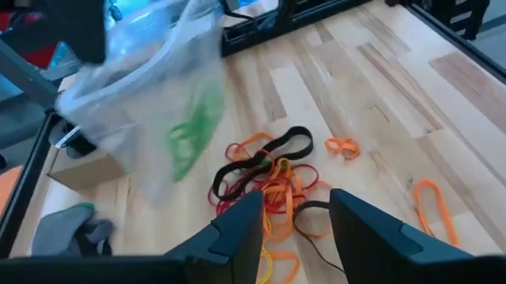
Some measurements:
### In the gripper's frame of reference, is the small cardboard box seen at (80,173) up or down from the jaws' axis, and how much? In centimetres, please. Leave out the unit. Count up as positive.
-10.8

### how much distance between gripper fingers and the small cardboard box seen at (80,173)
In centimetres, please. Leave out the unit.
42.3

